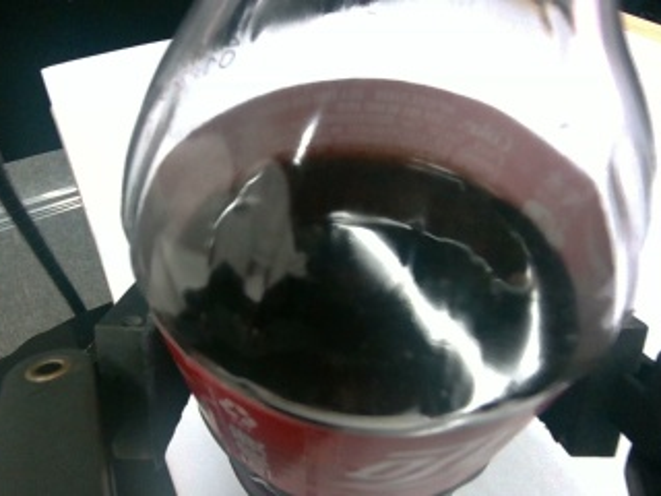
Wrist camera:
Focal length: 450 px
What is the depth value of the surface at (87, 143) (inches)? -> 12.8 in
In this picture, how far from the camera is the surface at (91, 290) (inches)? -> 43.8 in
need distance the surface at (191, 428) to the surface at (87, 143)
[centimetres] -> 24.3 cm
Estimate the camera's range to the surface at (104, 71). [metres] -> 0.403 m
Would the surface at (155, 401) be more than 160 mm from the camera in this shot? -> nope
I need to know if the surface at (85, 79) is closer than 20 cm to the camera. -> nope
